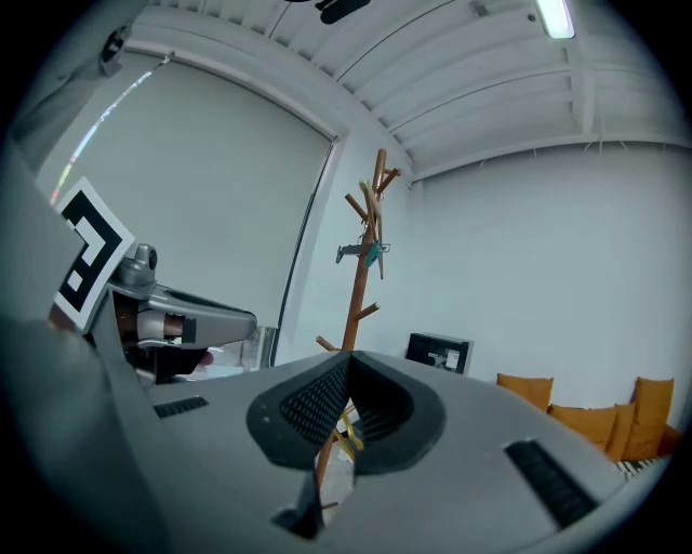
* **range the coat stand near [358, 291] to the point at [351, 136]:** 141.8 centimetres
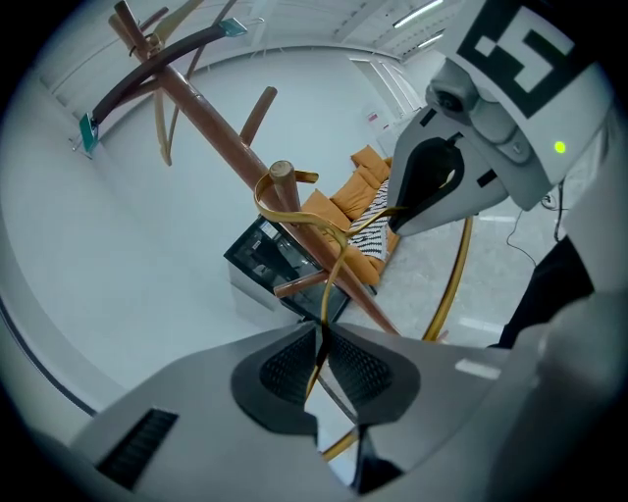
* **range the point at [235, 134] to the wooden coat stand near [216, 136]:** 2.1 centimetres
